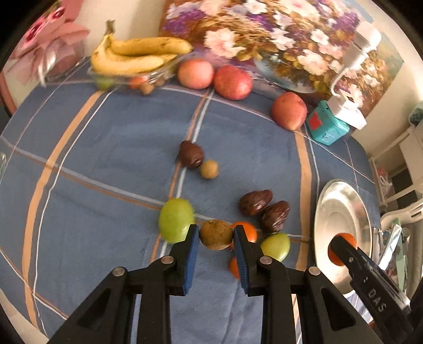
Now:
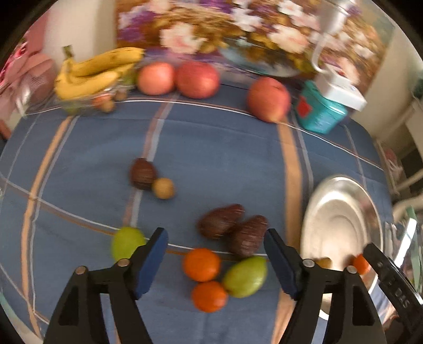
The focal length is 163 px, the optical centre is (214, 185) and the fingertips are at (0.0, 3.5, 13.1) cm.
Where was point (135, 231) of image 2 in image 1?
[185, 202]
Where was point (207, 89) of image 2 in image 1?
[242, 92]
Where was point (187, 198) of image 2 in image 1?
[227, 180]
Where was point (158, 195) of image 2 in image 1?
[204, 175]
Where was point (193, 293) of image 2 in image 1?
[230, 264]
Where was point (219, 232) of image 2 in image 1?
[254, 211]
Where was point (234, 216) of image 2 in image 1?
[266, 199]
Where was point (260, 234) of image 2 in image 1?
[285, 216]
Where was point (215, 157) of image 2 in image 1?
[250, 151]
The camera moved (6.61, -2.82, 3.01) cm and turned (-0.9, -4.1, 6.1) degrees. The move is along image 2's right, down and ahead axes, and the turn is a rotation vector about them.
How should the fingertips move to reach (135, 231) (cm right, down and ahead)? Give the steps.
Same point in image 1: (185, 202)
Lens distortion: too large to triangulate
Depth by eye ≈ 14.8 cm
Right of the camera ≈ -8.0 cm
Down from the camera ≈ 4.6 cm
Offset = (right, down, depth) − fingertips = (-8.0, 4.6, 14.8) − (0.0, 3.5, 13.1) = (-8.0, 1.1, 1.7) cm
Between the fingers? no
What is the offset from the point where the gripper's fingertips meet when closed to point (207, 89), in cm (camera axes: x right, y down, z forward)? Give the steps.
Same point in image 1: (242, 92)
Lens distortion: too large to triangulate
Depth by eye ≈ 24.0 cm
Right of the camera ≈ -1.1 cm
Down from the camera ≈ -16.3 cm
Offset = (right, down, depth) − fingertips = (-1.1, -16.3, 24.0) − (0.0, 3.5, 13.1) = (-1.1, -19.8, 10.9) cm
Between the fingers? no
